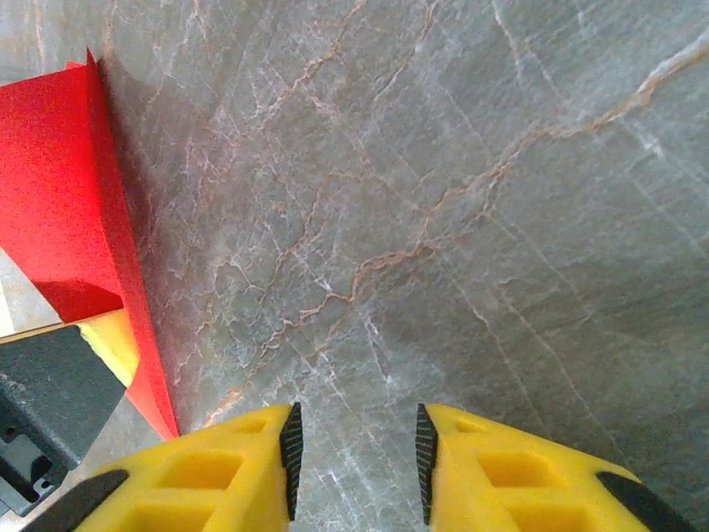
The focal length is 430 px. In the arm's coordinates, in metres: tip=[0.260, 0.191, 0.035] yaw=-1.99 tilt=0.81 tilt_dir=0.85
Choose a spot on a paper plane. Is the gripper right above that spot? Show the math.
Paper plane: at (67, 188)
Going straight down, the gripper lands at: (419, 389)
Error right in the picture ≈ -0.199 m
Error up in the picture ≈ 0.042 m
Picture right, in the arm's axes = (cos(yaw), sin(yaw)) = (cos(-1.99), sin(-1.99)) = (-0.407, -0.913)
Picture up, in the arm's axes = (-sin(yaw), cos(yaw)) = (0.913, -0.407)
Move = error right × picture right + error up × picture up = -0.199 × (-0.407, -0.913) + 0.042 × (0.913, -0.407) = (0.119, 0.165) m
Target = tip + move = (0.260, 0.191) + (0.119, 0.165) = (0.379, 0.356) m
Length of the move = √(0.119² + 0.165²) = 0.203 m
Lined up (within 0.02 m)? 0.203 ≥ 0.02, so no
